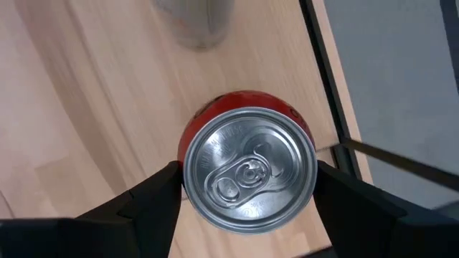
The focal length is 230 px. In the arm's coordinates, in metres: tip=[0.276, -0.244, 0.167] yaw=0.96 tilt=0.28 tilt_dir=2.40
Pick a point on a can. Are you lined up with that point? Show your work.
Can: pixel (247, 160)
Going straight down, the gripper lands at: (251, 170)
Gap right in the picture ≈ -0.003 m
Gap up in the picture ≈ 0.008 m
Picture right, in the arm's axes = (cos(yaw), sin(yaw)) = (cos(0.96), sin(0.96)) = (0.574, 0.819)
Picture up, in the arm's axes = (-sin(yaw), cos(yaw)) = (-0.819, 0.574)
Move = gap right × picture right + gap up × picture up = -0.003 × (0.574, 0.819) + 0.008 × (-0.819, 0.574) = (-0.008, 0.002) m
New position = tip + move = (0.276, -0.244) + (-0.008, 0.002) = (0.268, -0.242) m
Length of the move = √((-0.008)² + 0.002²) = 0.008 m
Lined up (within 0.02 m)? 0.008 < 0.02, so yes
